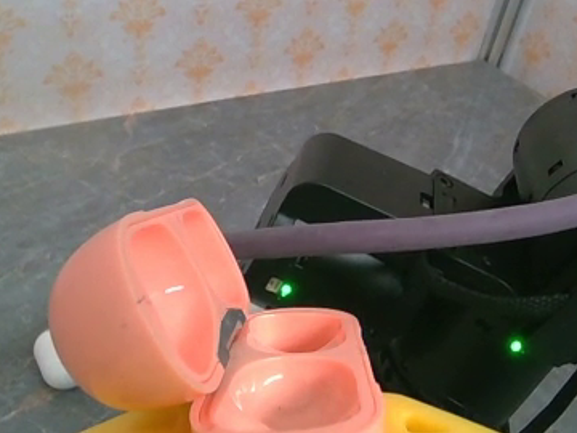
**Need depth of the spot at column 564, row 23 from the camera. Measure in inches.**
34.2 in or so.

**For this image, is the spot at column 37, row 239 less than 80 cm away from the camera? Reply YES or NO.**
YES

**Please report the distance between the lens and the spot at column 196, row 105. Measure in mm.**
I'd estimate 708 mm.

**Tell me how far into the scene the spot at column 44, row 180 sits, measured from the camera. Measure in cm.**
I'd say 56.4 cm.

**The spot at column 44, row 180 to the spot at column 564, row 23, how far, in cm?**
Best guess: 71.8 cm.

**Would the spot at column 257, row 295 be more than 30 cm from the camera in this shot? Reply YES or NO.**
NO

